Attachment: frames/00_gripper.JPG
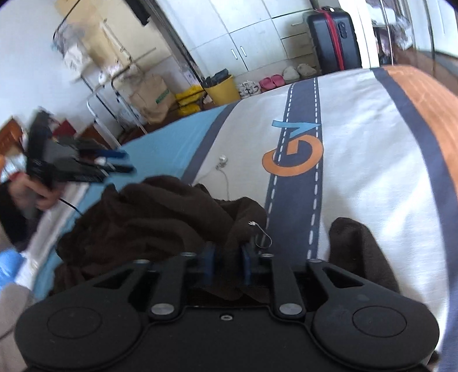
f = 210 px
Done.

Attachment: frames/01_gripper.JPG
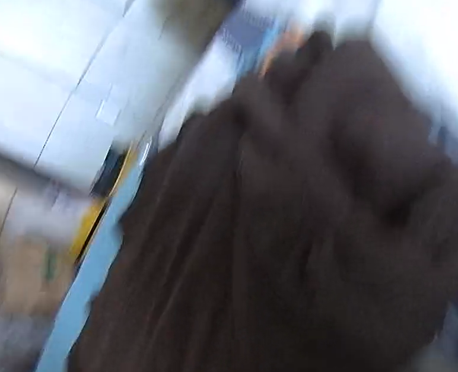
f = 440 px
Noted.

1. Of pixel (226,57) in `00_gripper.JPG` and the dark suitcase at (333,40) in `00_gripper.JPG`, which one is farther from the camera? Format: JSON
{"result": "pixel (226,57) in `00_gripper.JPG`"}
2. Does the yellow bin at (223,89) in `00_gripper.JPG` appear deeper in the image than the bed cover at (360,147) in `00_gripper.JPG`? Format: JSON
{"result": true}
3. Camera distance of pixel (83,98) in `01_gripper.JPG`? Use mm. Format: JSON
{"result_mm": 1803}
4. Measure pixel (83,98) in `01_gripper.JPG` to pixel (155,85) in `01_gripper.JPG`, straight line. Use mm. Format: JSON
{"result_mm": 314}
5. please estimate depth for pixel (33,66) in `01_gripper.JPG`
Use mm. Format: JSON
{"result_mm": 1685}
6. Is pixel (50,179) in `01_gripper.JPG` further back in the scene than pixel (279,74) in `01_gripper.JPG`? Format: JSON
{"result": true}
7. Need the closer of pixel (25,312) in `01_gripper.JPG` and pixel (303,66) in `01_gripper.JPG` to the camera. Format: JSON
{"result": "pixel (303,66) in `01_gripper.JPG`"}
